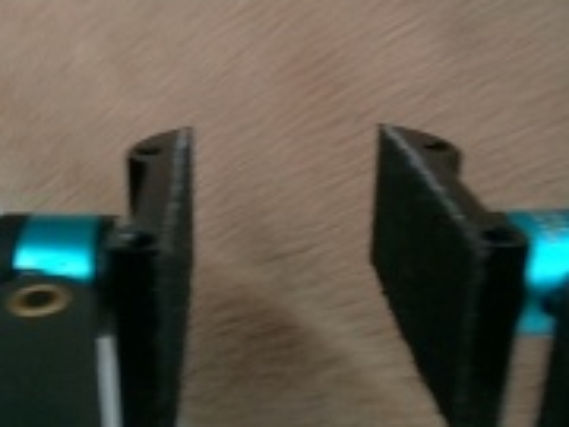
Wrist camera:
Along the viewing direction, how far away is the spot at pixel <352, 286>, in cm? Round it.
16
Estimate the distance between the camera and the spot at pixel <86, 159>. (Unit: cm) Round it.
17
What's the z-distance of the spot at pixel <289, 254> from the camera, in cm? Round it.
16
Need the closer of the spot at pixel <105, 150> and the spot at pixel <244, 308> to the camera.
spot at pixel <244, 308>
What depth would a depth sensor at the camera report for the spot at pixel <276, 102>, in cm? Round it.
18
